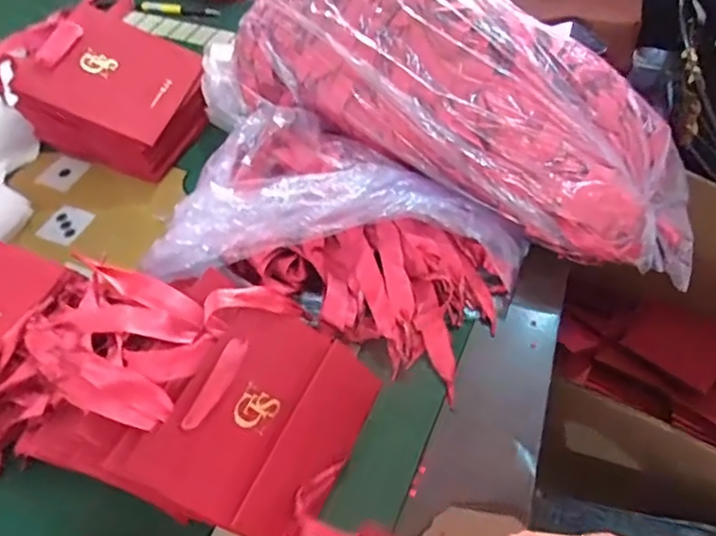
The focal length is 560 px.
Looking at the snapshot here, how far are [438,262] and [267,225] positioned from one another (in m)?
0.148

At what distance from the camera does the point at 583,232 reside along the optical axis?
45.0cm

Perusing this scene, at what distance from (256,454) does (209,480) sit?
33 mm

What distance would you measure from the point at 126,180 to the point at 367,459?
15.80 inches

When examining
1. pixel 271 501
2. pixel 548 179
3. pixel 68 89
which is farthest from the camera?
pixel 68 89

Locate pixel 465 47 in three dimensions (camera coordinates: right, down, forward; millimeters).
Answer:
(101, -207, 501)

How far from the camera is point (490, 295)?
1.612 feet

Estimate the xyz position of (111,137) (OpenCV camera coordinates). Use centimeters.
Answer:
(-25.0, -13.6, 60.4)

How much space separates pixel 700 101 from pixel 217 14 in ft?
2.201

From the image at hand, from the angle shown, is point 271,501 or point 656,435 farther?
point 656,435

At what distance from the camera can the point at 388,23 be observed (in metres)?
0.529

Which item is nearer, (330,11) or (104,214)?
(330,11)

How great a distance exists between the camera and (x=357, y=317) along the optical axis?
0.477 metres

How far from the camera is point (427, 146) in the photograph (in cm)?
50.7

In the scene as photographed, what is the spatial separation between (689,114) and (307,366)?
0.580 m

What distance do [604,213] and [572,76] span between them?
0.144m

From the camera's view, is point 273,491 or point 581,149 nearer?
point 273,491

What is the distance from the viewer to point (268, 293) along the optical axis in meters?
0.422

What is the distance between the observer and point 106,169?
2.176 feet

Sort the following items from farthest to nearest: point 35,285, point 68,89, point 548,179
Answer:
point 68,89, point 35,285, point 548,179

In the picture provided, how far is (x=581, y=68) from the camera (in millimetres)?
498

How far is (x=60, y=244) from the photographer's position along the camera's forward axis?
611 mm

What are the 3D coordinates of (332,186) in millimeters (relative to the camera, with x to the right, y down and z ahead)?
(-20, -72, 487)
